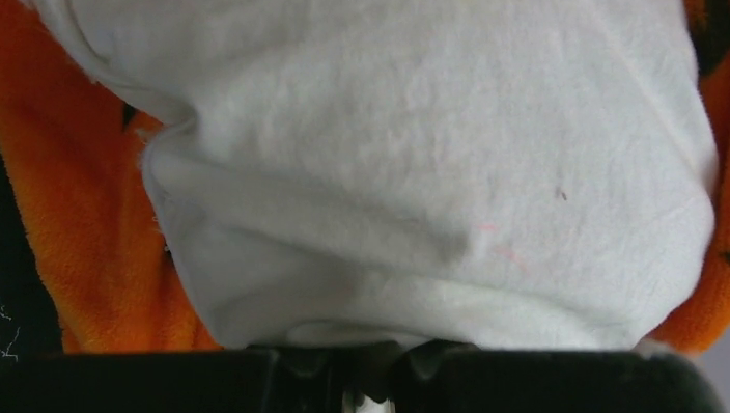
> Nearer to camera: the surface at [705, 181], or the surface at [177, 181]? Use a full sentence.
For the surface at [705, 181] versus the surface at [177, 181], closer to the camera is the surface at [177, 181].
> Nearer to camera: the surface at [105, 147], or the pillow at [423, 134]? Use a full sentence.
For the surface at [105, 147] versus the pillow at [423, 134], closer to the camera is the pillow at [423, 134].
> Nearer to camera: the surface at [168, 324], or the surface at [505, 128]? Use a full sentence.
For the surface at [168, 324] versus the surface at [505, 128], closer to the camera is the surface at [505, 128].
